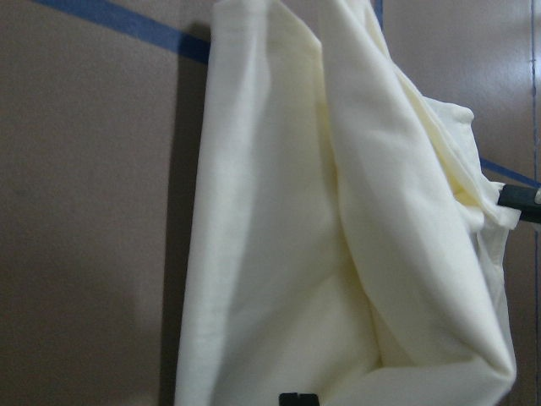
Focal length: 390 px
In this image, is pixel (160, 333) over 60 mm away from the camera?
Yes
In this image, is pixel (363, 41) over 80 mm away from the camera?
Yes
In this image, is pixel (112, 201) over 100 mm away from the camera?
Yes
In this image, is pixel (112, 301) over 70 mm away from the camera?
Yes
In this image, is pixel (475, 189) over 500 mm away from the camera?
No
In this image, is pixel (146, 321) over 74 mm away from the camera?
Yes
